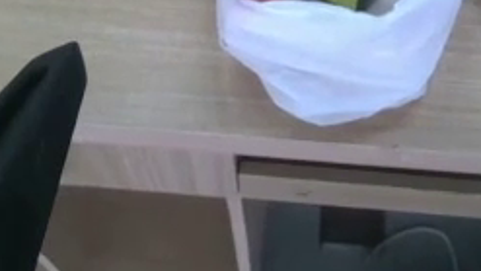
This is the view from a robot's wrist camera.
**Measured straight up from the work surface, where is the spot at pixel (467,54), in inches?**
0.0

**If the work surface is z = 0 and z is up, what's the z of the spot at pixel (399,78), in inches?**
1.8

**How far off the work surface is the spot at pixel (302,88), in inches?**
1.7

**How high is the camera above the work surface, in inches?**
15.7

